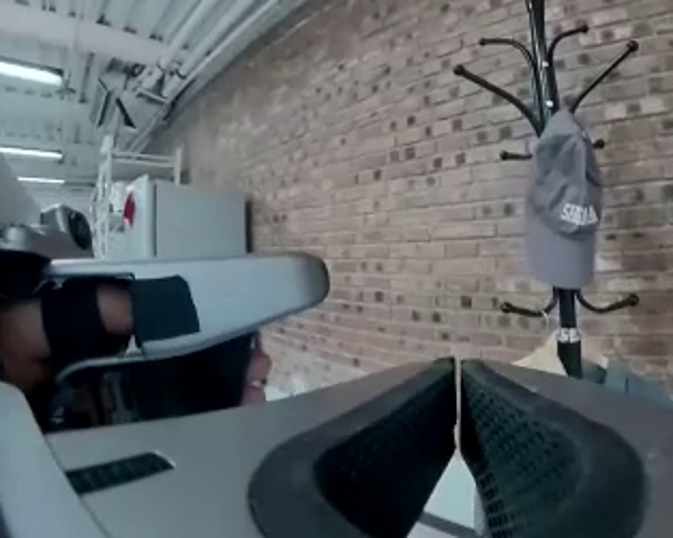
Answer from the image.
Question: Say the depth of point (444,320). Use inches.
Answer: 41.8 in.

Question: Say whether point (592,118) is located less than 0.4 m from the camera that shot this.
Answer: Nope.

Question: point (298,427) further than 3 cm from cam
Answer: Yep.

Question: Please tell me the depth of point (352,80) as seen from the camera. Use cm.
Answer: 127.6 cm.

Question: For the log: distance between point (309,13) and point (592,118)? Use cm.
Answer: 161.6 cm.

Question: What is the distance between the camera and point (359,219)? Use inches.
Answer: 51.5 in.

